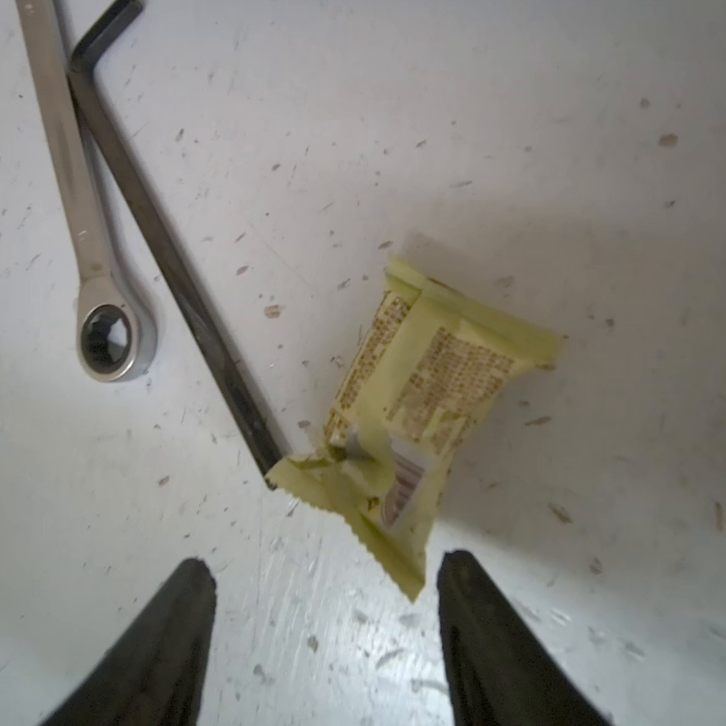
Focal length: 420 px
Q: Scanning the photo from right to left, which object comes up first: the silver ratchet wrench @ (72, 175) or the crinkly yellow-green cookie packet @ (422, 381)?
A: the crinkly yellow-green cookie packet
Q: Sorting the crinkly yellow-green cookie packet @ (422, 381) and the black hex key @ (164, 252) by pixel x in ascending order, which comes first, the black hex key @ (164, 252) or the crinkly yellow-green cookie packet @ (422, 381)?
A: the black hex key
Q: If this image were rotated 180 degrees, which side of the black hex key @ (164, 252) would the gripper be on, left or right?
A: left
